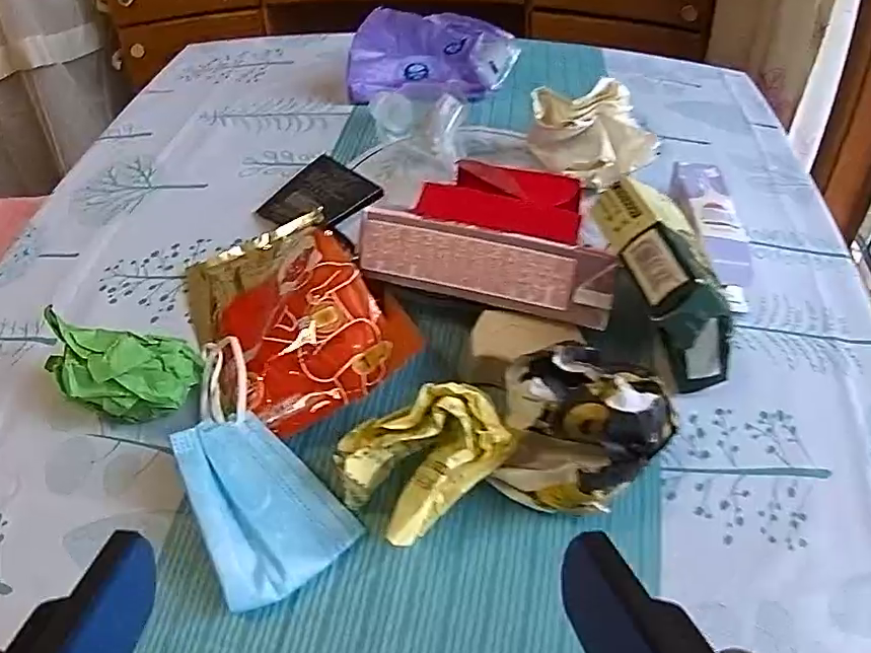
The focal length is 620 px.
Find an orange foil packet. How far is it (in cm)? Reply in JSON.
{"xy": [319, 342], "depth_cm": 30.7}
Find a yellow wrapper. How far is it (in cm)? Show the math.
Pixel: (449, 415)
Edges: (386, 416), (460, 498)
Size in pixels = sqrt((460 - 386)^2 + (498 - 416)^2) = 110 px
Physical size ≈ 4.8 cm
Depth = focal length * physical size / size in pixels = 620 * 4.8 / 110 = 27.1 cm
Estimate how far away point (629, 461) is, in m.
0.234
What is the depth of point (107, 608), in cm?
9.4
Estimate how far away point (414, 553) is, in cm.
26.6
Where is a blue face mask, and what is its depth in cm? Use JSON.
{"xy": [269, 520], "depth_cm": 26.1}
